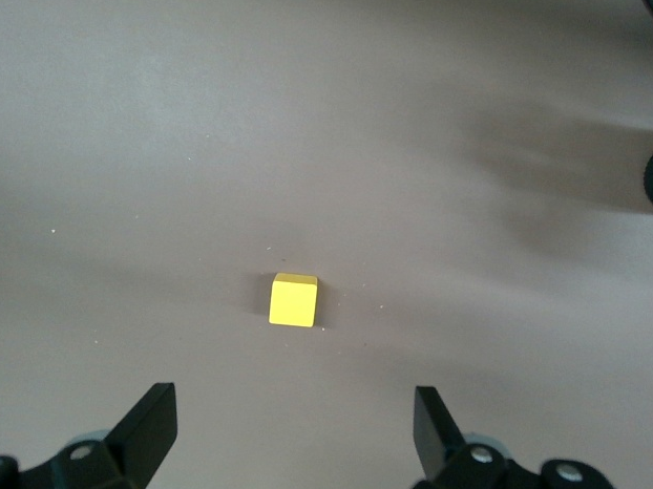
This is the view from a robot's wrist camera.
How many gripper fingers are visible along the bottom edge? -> There are two gripper fingers along the bottom edge.
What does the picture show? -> A yellow block sits on a plain grey surface, with black gripper fingers at the bottom of the view.
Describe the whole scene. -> A small yellow block rests near the middle of a mostly bare grey surface dotted with tiny light specks. Black gripper fingers reach in from the two bottom corners. Soft shadows fall around the block and across the right side, where part of a dark object shows at the edge.
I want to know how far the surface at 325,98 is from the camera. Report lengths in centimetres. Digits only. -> 47.1
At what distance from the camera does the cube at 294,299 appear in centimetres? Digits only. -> 45.5
